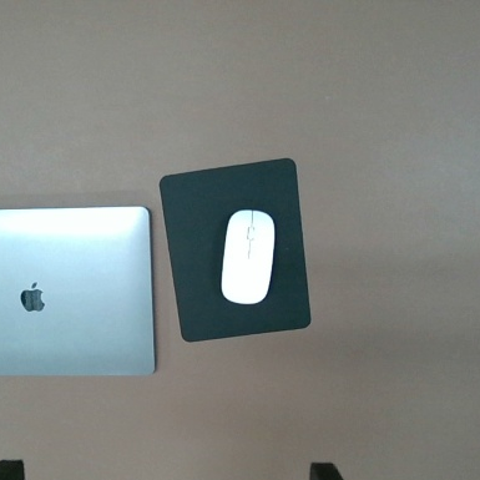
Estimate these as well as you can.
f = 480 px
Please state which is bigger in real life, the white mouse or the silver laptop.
the silver laptop

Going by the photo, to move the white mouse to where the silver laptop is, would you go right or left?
left

